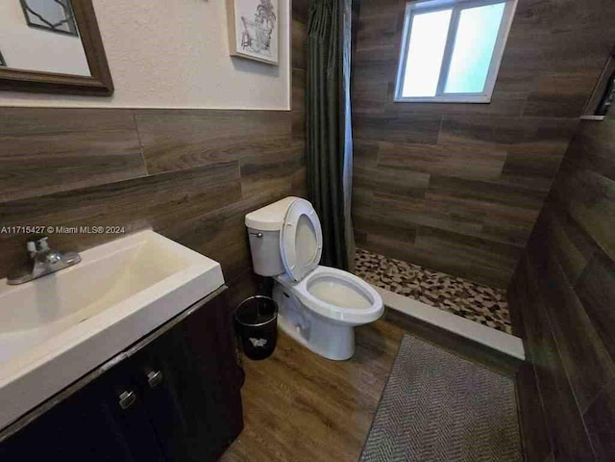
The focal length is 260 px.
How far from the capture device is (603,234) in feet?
3.08

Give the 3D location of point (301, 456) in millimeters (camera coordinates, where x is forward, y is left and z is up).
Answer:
(1076, 26, -943)

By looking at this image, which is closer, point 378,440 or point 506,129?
point 378,440

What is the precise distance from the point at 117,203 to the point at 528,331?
2.05 m

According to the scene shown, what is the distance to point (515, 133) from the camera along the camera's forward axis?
1668 mm

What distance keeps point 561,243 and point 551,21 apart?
1225 mm

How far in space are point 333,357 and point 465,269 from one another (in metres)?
1.38

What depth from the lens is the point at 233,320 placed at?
145cm

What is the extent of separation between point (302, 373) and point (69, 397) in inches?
42.9

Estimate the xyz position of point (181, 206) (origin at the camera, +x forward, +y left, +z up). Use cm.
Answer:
(109, 54, 10)

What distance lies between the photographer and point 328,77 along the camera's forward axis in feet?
4.99

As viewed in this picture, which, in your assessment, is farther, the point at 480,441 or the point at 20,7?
the point at 480,441

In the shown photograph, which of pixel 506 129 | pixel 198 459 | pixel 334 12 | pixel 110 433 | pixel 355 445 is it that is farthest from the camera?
pixel 506 129

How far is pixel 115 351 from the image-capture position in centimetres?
59

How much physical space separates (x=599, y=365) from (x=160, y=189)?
158 centimetres

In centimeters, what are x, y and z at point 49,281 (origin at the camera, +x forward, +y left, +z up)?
(75, 75, -15)

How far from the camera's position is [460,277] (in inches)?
85.0

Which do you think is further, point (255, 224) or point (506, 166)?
point (506, 166)

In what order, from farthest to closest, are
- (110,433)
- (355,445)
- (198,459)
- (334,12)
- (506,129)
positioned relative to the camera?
(506,129)
(334,12)
(355,445)
(198,459)
(110,433)

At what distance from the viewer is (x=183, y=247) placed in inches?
34.9

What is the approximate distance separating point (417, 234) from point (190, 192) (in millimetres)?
1837

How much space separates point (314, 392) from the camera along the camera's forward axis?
1.32 metres

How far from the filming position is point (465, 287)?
6.79 feet
